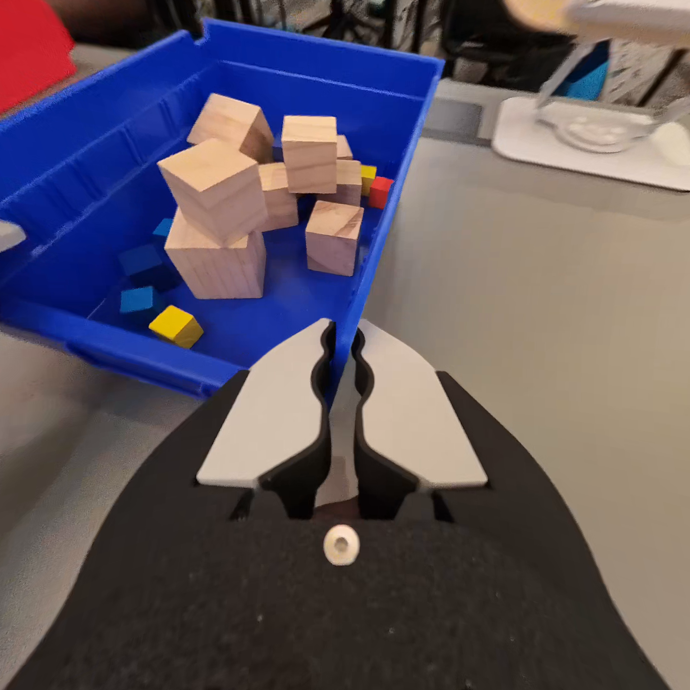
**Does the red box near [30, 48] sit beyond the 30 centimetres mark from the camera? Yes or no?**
Yes

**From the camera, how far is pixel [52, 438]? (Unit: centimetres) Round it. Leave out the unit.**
18

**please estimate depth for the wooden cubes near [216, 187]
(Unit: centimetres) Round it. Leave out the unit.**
16

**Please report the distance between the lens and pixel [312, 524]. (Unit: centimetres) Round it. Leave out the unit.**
5

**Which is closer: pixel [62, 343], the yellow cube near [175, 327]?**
pixel [62, 343]

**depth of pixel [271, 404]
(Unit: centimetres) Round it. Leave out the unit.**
8

